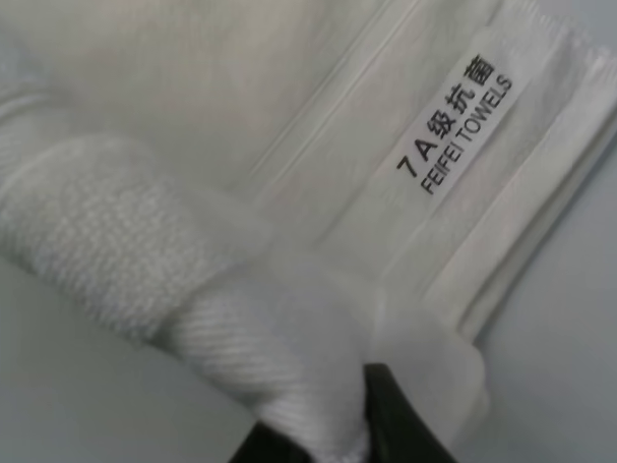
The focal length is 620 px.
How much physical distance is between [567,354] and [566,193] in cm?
6.8

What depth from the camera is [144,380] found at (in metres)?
0.255

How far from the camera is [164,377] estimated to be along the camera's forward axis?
25.6 cm

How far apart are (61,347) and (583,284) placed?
21.8 cm

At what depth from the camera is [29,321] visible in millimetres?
255

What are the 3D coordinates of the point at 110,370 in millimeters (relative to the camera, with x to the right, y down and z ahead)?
(-81, 57, 255)

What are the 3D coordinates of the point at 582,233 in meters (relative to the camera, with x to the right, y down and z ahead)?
(0.116, 0.001, 0.263)

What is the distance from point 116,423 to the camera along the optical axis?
255 mm

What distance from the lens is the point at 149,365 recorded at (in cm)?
25.6

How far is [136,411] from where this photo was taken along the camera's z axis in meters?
0.255

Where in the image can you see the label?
(456, 125)

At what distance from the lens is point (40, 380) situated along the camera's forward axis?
25.5cm

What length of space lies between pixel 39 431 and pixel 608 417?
0.236 metres

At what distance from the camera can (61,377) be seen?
0.255m

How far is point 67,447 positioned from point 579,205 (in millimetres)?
234
